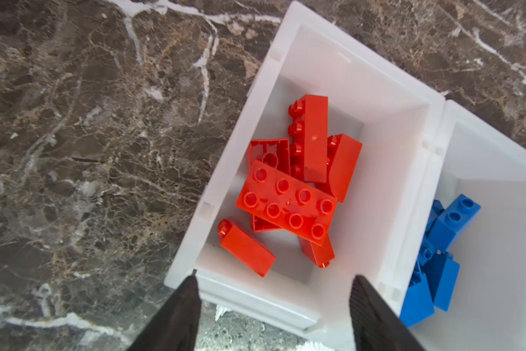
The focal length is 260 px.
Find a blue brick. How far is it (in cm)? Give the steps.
Location: (458, 214)
Edges: (433, 245), (469, 199)
Apparent span = √((469 - 433)² + (245 - 199)²) = 58 px
Real span ≈ 4.7 cm
Depth = focal length · real span / apparent span = 260 · 4.7 / 58 = 21.1 cm
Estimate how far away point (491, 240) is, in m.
0.218
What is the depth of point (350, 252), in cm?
18.5
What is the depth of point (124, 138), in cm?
19.8
